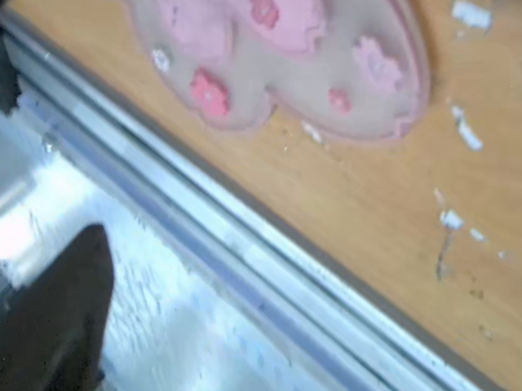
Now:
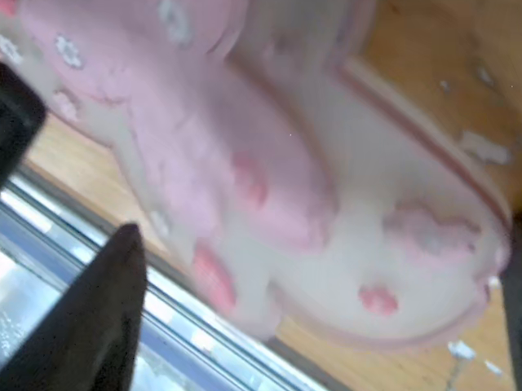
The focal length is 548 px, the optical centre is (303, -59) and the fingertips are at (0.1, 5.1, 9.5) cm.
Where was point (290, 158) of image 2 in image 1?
out of view
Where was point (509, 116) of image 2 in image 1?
out of view
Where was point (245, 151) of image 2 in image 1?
out of view
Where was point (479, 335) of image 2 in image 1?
[465, 202]
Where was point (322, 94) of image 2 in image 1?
out of view
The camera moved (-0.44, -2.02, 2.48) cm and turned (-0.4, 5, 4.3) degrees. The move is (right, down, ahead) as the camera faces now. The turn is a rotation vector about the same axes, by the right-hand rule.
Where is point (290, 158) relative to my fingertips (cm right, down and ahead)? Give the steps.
Same point in image 1: out of view, so can't triangulate
Estimated depth ≈ 10.3 cm
Right of the camera ≈ -0.3 cm
Down from the camera ≈ 3.8 cm
From the fingertips = (right, down, depth) − fingertips = (-0.3, 3.8, 10.3) − (0.1, 5.1, 9.5) = (-0.4, -1.3, 0.8) cm
Between the fingers? maybe
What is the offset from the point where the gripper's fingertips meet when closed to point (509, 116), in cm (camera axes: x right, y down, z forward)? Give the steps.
Same point in image 1: out of view, so can't triangulate
Estimated depth ≈ 8.2 cm
Right of the camera ≈ 3.1 cm
Down from the camera ≈ 2.4 cm
From the fingertips = (right, down, depth) − fingertips = (3.1, 2.4, 8.2) − (0.1, 5.1, 9.5) = (3.0, -2.7, -1.3) cm
Between the fingers? no
